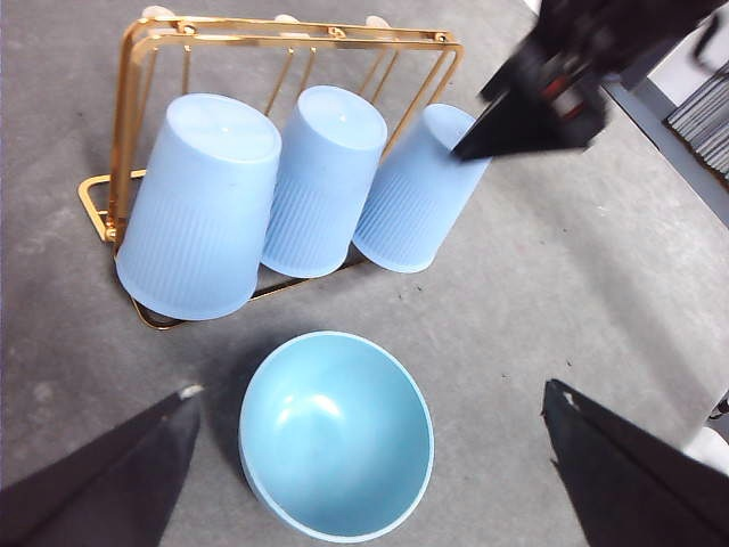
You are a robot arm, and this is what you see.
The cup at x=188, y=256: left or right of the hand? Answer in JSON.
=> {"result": "left"}
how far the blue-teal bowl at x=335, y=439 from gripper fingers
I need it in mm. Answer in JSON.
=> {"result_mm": 234}
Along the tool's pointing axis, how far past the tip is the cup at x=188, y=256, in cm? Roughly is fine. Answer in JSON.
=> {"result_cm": 16}
